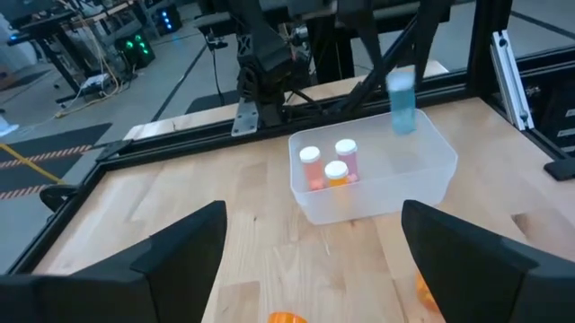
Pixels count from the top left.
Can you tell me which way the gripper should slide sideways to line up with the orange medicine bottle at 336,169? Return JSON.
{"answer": "right"}

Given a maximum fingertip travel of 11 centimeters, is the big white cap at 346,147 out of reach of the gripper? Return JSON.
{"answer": true}

